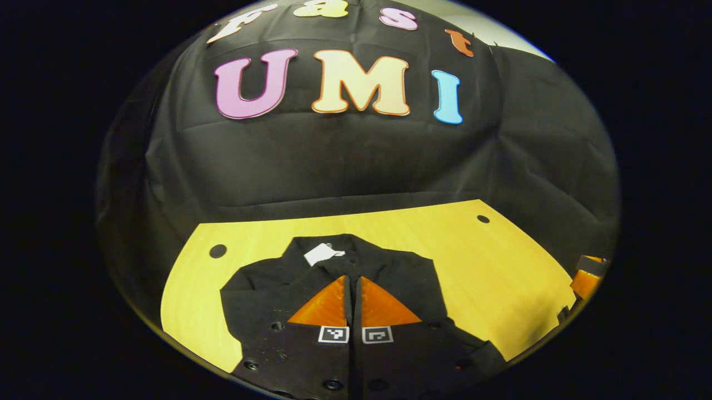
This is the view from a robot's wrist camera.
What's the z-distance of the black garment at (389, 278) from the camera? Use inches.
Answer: 11.1 in or so.
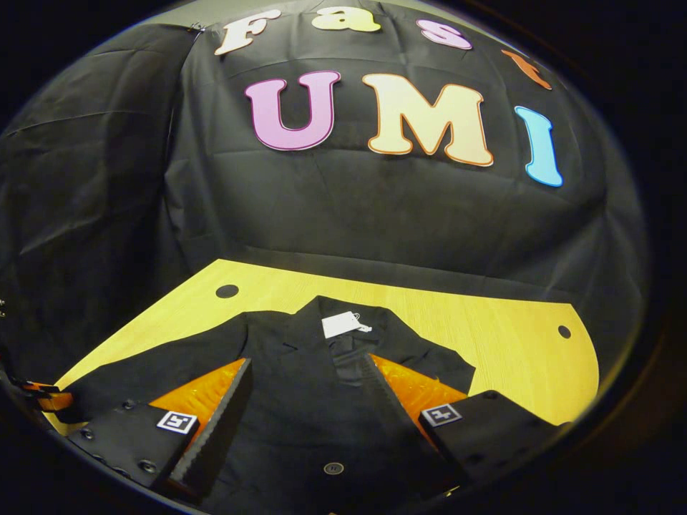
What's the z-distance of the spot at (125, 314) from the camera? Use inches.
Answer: 22.8 in or so.
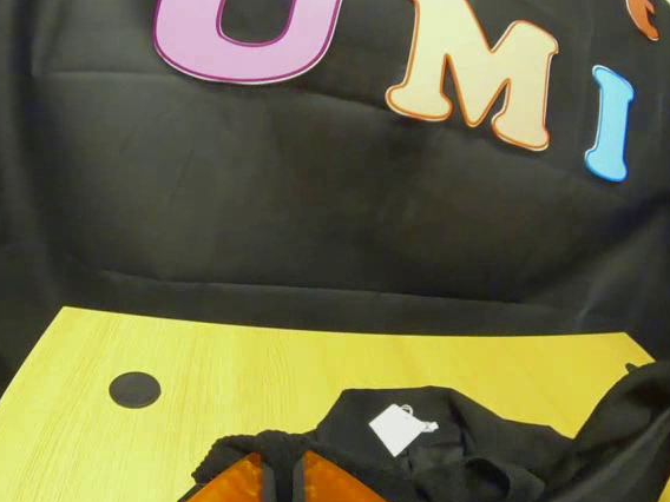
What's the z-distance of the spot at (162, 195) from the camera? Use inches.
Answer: 20.1 in or so.
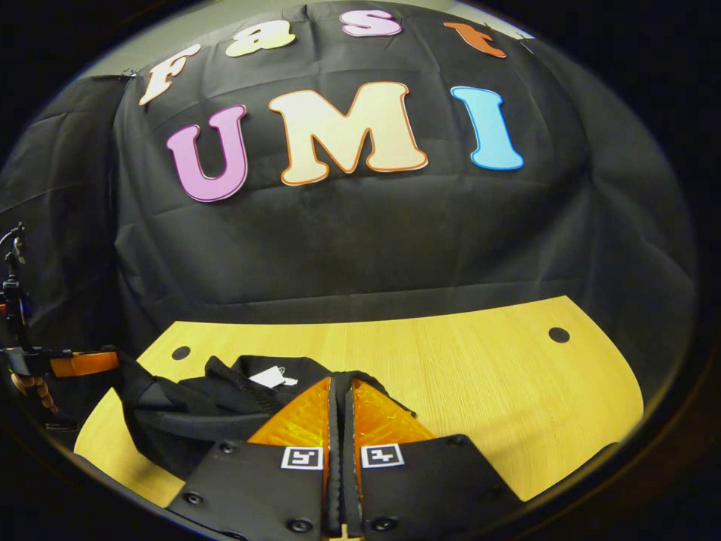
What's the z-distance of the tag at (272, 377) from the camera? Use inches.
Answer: 14.7 in or so.
